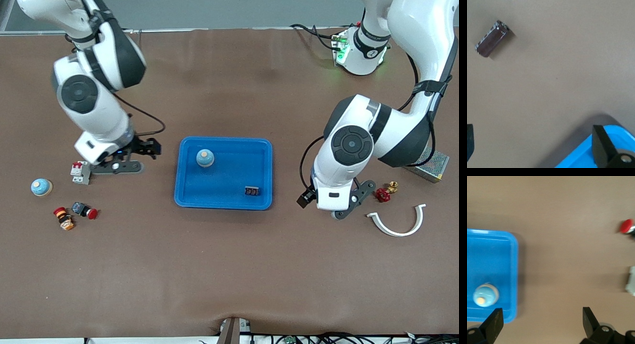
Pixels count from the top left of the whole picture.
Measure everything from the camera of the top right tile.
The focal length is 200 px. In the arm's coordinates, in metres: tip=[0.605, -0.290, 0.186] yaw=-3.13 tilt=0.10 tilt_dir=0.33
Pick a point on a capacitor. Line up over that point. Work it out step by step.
Capacitor: pixel (492, 39)
Where the gripper would land: (550, 82)
Error right in the picture ≈ -0.090 m
Error up in the picture ≈ 0.076 m
Picture right, in the arm's axes = (cos(yaw), sin(yaw)) = (cos(-3.13), sin(-3.13)) = (-1.000, -0.012)
Picture up, in the arm's axes = (-sin(yaw), cos(yaw)) = (0.012, -1.000)
Move = error right × picture right + error up × picture up = -0.090 × (-1.000, -0.012) + 0.076 × (0.012, -1.000) = (0.091, -0.075) m
Target = tip + move = (0.605, -0.290) + (0.091, -0.075) = (0.696, -0.365) m
Length of the move = √(0.091² + (-0.075)²) = 0.118 m
Lined up before the move (within 0.02 m)? 0.118 ≥ 0.02, so no
